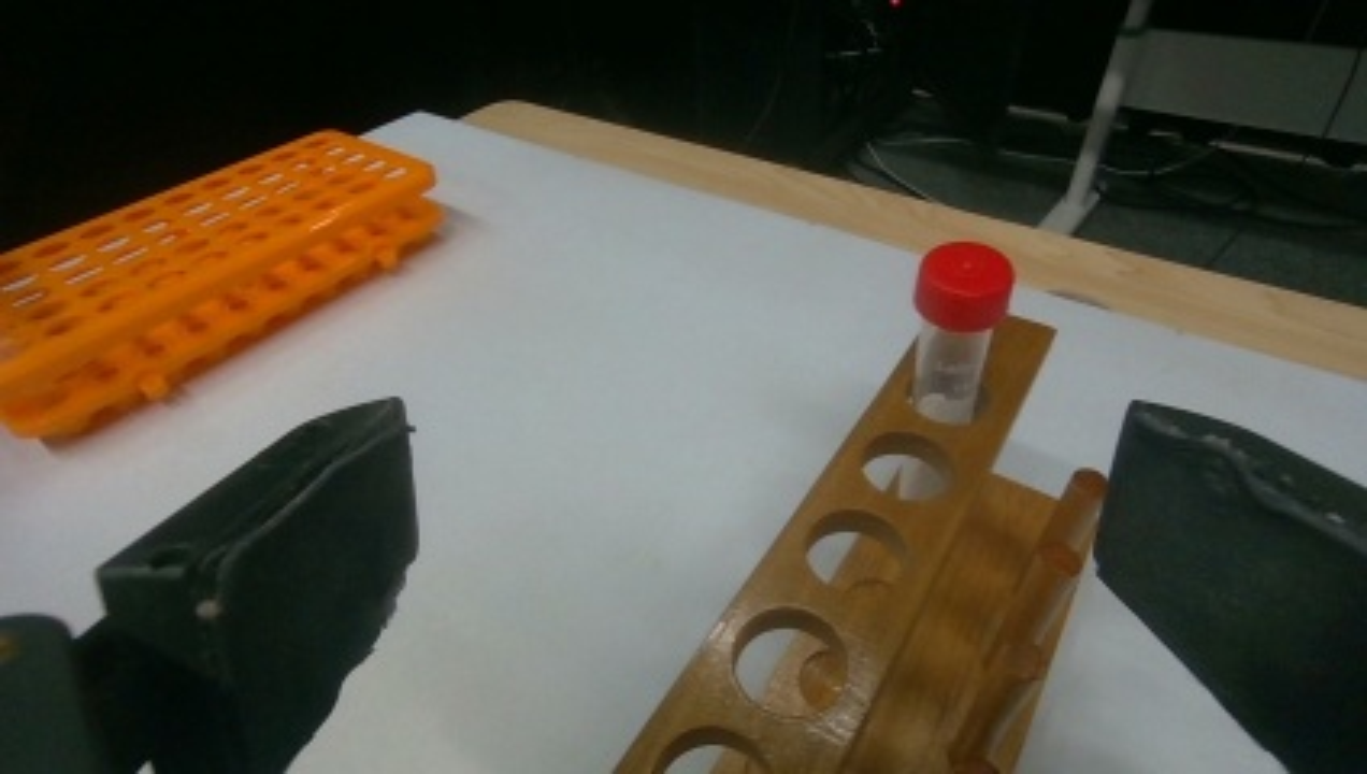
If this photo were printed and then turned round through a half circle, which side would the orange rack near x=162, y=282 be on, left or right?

right

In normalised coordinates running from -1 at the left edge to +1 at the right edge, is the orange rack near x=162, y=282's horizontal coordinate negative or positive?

negative

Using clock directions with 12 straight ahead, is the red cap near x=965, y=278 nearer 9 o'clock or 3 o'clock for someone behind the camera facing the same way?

3 o'clock

